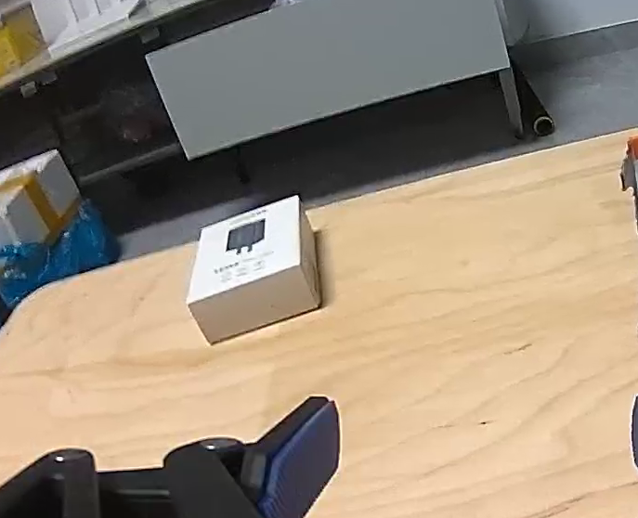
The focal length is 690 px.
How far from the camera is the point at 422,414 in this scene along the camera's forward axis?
0.236 m

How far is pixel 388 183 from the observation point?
4.195 ft

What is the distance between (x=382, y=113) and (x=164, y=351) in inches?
51.88

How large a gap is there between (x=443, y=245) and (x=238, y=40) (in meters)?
0.878

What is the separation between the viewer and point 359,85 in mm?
1131

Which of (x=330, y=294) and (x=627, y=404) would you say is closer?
(x=627, y=404)

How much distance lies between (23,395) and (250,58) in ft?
2.849

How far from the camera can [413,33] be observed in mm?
1069

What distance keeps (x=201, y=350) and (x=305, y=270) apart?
0.207 feet

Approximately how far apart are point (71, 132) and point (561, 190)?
4.166 feet

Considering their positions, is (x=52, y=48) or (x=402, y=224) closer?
(x=402, y=224)

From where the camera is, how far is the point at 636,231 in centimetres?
27.5

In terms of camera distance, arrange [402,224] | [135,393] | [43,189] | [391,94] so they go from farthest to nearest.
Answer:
[43,189], [391,94], [402,224], [135,393]

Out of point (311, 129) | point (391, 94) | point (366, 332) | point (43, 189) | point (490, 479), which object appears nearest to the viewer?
point (490, 479)

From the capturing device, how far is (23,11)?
4.848 feet

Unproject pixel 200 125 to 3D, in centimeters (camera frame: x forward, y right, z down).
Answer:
(119.6, -21.5, -22.9)

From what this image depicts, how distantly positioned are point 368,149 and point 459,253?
114.7 cm

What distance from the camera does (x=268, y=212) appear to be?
360mm

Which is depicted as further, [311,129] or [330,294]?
[311,129]

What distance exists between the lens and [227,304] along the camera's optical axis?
0.312 m

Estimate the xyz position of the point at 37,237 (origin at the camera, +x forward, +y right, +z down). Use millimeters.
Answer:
(1218, -530, -37)

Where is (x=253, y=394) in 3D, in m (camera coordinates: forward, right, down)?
(0.280, -0.028, 0.055)

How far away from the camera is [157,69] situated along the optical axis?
1137 millimetres
